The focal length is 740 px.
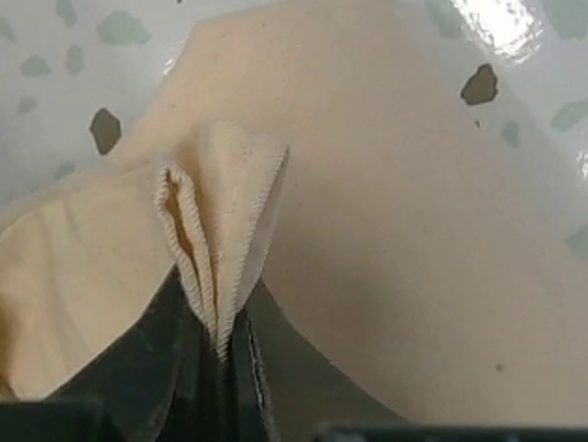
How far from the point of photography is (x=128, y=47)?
28.4 centimetres

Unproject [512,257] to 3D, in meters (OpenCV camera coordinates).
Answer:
(0.068, 0.011, 0.238)

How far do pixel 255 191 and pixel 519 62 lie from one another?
0.15m

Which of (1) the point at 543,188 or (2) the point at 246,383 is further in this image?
(1) the point at 543,188

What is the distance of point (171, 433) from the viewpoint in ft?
0.22

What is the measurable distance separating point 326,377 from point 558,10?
0.18 meters

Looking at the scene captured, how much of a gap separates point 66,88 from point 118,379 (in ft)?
0.76

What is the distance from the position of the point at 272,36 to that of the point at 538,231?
111 millimetres

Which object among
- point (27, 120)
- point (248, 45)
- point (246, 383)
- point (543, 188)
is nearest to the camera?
point (246, 383)

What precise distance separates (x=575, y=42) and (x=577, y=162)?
0.04 m

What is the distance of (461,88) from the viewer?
0.24m

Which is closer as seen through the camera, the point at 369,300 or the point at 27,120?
the point at 369,300

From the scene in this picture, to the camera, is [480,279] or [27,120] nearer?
[480,279]

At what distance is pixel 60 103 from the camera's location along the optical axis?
29.3cm

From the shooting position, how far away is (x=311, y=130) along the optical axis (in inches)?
10.05

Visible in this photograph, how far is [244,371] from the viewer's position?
0.09 m

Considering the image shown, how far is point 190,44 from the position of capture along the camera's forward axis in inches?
10.75

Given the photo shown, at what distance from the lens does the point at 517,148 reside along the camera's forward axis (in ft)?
0.78

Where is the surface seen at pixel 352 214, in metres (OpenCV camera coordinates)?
(0.019, -0.002, 0.251)

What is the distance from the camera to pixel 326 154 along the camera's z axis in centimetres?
25.4

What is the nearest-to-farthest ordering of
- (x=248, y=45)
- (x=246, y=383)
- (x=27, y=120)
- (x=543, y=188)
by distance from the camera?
(x=246, y=383), (x=543, y=188), (x=248, y=45), (x=27, y=120)

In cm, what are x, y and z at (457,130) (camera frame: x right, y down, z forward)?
(5.2, -2.9, 24.3)

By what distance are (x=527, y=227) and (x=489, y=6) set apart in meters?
0.07
